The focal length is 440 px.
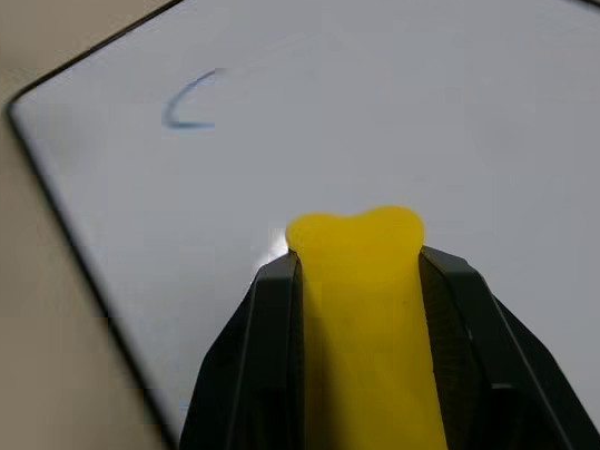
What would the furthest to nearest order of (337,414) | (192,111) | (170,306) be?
(192,111) → (170,306) → (337,414)

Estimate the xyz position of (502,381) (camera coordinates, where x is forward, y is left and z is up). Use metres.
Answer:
(0.060, -0.028, -0.022)

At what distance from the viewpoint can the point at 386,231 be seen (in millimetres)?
100

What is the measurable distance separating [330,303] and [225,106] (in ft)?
0.357

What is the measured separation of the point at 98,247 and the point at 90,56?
0.112 metres

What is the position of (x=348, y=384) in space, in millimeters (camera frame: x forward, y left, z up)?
(84, -9, -31)

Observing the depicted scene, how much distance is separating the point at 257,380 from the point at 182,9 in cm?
21.0

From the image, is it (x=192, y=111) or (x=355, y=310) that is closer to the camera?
(x=355, y=310)

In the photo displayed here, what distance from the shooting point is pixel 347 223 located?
10.3 centimetres

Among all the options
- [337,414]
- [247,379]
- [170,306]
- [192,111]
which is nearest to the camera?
[247,379]

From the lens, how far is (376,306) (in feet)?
0.302

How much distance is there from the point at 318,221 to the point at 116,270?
0.075 meters

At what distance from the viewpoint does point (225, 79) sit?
0.184 m

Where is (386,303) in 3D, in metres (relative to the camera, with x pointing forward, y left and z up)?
(0.093, -0.018, -0.017)

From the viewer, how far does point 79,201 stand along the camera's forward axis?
163mm

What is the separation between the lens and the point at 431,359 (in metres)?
0.086

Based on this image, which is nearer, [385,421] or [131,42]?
[385,421]

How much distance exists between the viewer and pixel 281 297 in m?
0.079

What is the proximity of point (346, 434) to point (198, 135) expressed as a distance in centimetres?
12.4

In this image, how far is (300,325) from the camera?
0.266ft

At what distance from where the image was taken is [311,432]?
3.30 inches

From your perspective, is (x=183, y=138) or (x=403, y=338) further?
(x=183, y=138)
